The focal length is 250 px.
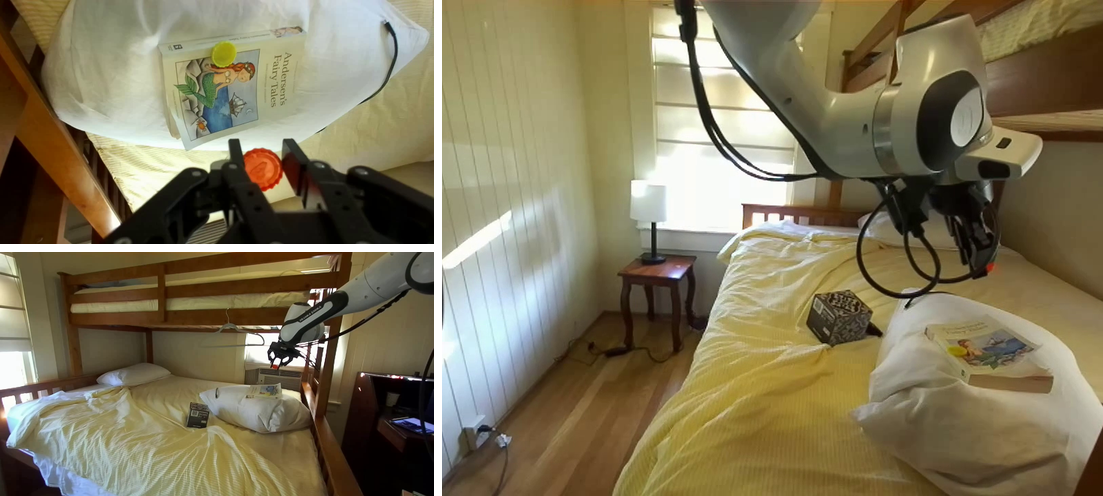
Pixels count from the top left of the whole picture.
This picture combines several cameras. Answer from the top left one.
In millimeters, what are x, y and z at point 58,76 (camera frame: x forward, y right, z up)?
(343, -220, 65)

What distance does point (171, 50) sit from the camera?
27.7 cm

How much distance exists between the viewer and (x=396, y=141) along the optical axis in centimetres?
118.5

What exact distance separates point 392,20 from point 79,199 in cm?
73.4

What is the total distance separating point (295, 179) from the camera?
0.141 meters

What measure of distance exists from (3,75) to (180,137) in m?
0.231

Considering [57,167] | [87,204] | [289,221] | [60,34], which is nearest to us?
[289,221]

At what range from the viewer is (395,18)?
0.469 m

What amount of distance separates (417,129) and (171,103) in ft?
4.330

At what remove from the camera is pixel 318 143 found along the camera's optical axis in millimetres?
974

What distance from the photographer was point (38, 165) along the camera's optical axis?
0.545 meters

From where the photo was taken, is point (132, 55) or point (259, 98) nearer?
point (132, 55)

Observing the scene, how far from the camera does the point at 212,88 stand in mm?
322

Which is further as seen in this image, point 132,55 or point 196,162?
point 196,162

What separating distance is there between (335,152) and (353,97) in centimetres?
64.4

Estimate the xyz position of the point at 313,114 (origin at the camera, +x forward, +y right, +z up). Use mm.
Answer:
(467, 177, 17)

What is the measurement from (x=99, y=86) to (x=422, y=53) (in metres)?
1.002

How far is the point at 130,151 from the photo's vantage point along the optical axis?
626mm

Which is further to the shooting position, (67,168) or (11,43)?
(67,168)

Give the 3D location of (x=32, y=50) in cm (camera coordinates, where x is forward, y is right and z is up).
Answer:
(40.4, -30.2, 11.9)

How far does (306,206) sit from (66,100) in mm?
356

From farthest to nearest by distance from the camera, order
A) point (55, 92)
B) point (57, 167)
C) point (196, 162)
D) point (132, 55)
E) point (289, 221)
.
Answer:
point (196, 162), point (57, 167), point (55, 92), point (132, 55), point (289, 221)

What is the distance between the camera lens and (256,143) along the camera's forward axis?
48.3 centimetres
